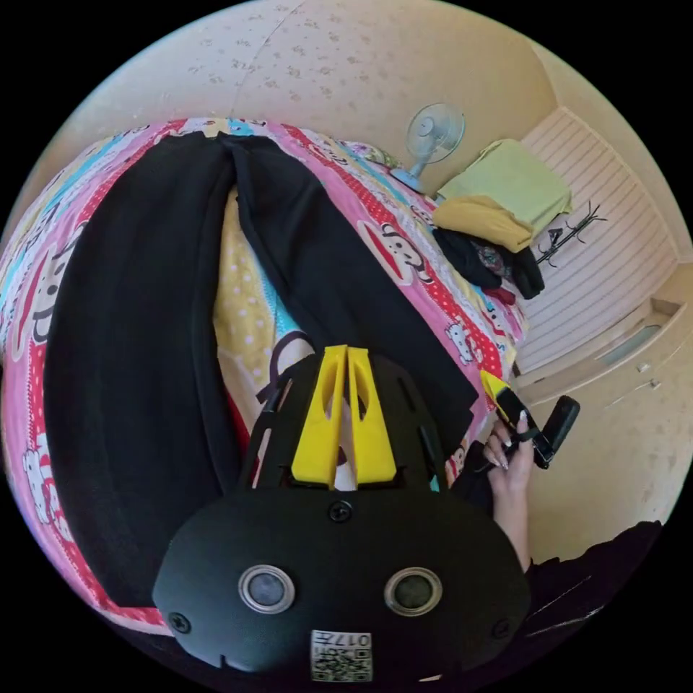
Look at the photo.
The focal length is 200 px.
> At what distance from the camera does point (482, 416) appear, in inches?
Approx. 16.0 inches
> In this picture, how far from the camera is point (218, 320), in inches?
Approx. 8.8 inches
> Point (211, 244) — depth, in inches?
Approx. 9.6 inches
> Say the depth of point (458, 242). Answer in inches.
Approx. 28.5 inches
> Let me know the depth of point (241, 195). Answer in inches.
Approx. 12.2 inches
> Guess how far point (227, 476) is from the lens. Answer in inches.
Approx. 6.1 inches
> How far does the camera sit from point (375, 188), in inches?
Approx. 29.9 inches
